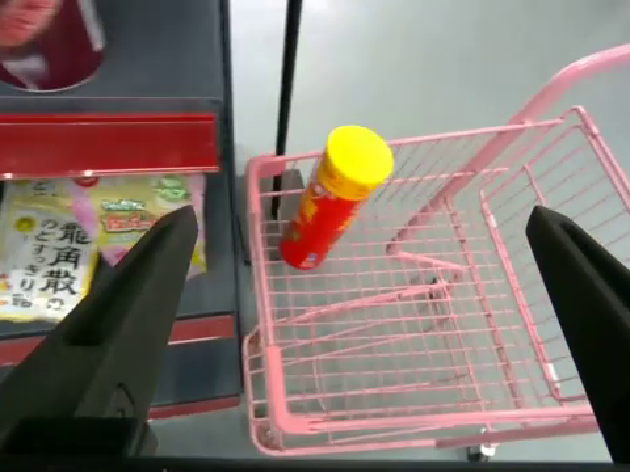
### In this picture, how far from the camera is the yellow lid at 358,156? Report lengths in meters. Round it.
about 0.42 m

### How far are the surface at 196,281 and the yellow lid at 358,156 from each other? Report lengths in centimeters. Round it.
about 35 cm

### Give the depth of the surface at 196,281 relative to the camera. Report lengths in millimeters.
about 649 mm

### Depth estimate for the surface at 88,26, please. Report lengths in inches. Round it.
about 9 in

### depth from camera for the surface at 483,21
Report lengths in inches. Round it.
about 79 in

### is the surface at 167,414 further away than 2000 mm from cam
no

